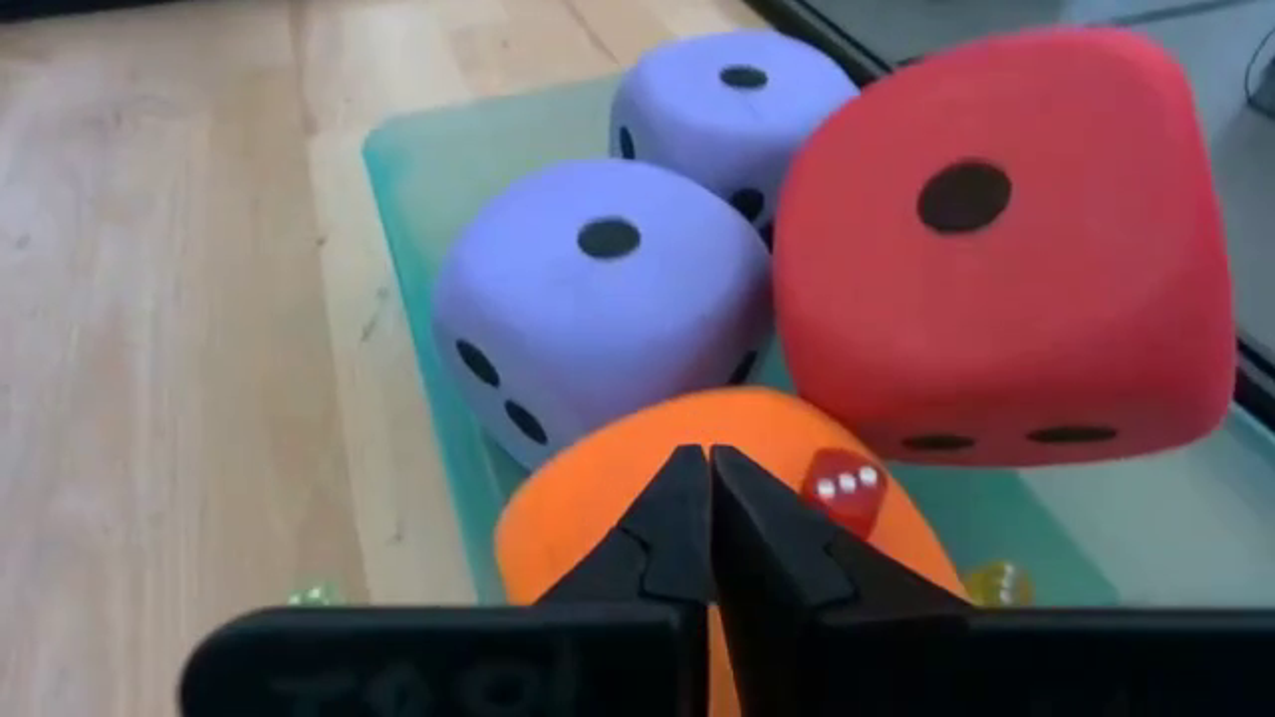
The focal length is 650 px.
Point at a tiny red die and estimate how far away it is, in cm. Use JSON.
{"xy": [847, 494], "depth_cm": 11.8}
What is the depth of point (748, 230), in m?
0.184
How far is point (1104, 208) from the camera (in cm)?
11.5
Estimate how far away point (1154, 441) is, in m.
0.136
